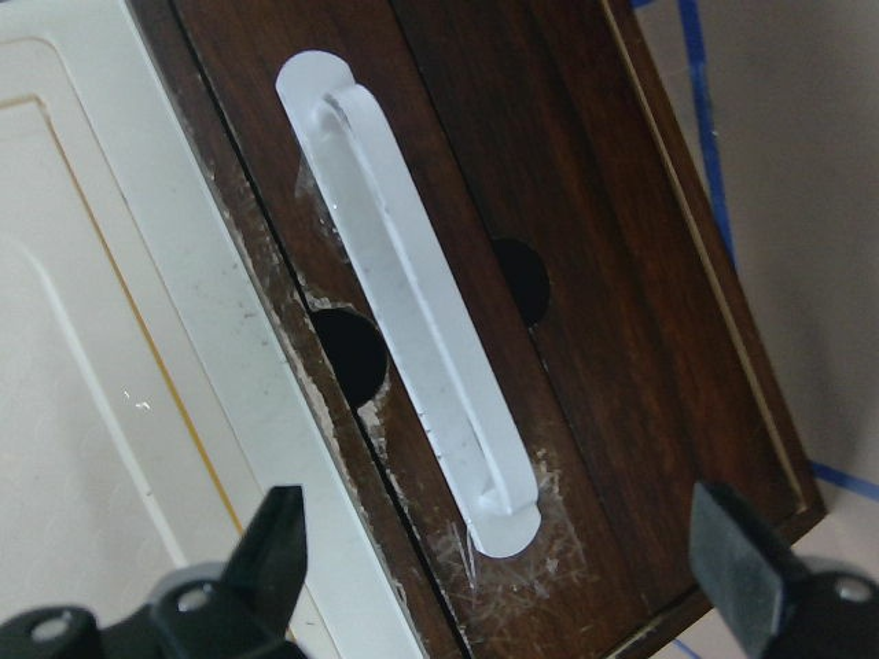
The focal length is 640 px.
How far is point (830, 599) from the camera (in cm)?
9.5
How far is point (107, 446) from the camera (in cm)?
21.8
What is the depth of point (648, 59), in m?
0.30
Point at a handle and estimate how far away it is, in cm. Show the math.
Pixel: (414, 372)
Edges: (308, 50), (522, 549)
Size in pixels = sqrt((522 - 308)^2 + (549 - 50)^2) = 543 px
True size: about 20.8 cm
Depth = focal length * true size / size in pixels = 640 * 20.8 / 543 = 24.5 cm
